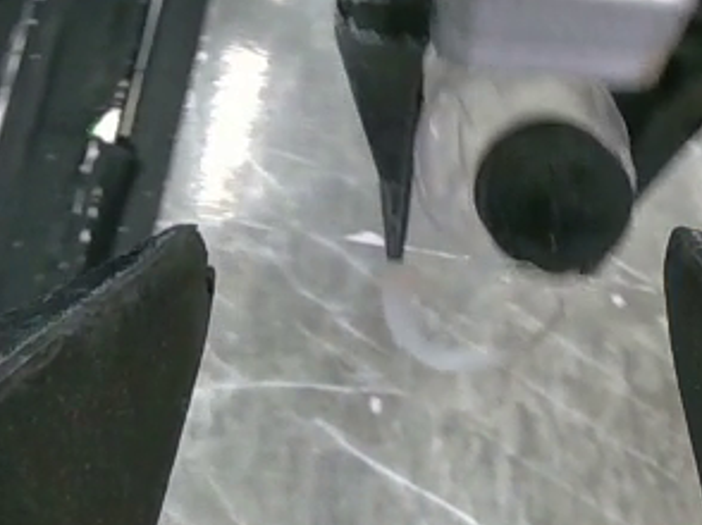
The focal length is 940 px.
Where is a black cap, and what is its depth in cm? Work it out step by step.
Position in the image: (552, 189)
Endpoints: (496, 140), (608, 252)
Size in the image = sqrt((608 - 496)**2 + (252 - 140)**2) = 158 px
Real size ~ 3.1 cm
Distance from the camera = focal length * real size / size in the image = 940 * 3.1 / 158 = 18.4 cm
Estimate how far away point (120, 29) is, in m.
0.532
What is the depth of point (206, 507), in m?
0.481
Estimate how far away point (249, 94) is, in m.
0.529
